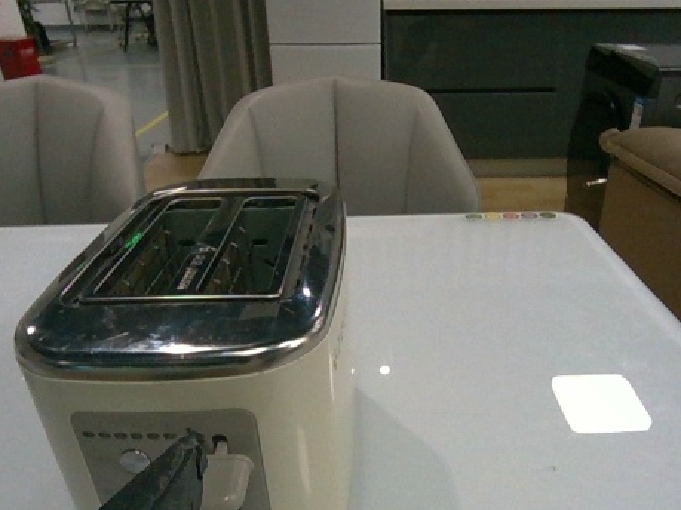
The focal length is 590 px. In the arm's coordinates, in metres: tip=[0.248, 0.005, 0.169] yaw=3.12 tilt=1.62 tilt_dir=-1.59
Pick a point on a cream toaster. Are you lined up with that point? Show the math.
Cream toaster: pixel (189, 387)
Spot straight below the gripper: below the image
Error right in the image ≈ -0.091 m
Error up in the image ≈ 0.129 m
Image right, in the arm's axes = (cos(yaw), sin(yaw)) = (cos(3.12), sin(3.12)) = (-1.000, 0.022)
Image up, in the arm's axes = (-sin(yaw), cos(yaw)) = (-0.022, -1.000)
Move = error right × image right + error up × image up = -0.091 × (-1.000, 0.022) + 0.129 × (-0.022, -1.000) = (0.088, -0.131) m
Target = tip + move = (0.248, 0.005) + (0.088, -0.131) = (0.336, -0.126) m
Distance to move = √(0.088² + (-0.131)²) = 0.158 m
Lined up (within 0.02 m)? 0.158 ≥ 0.02, so no
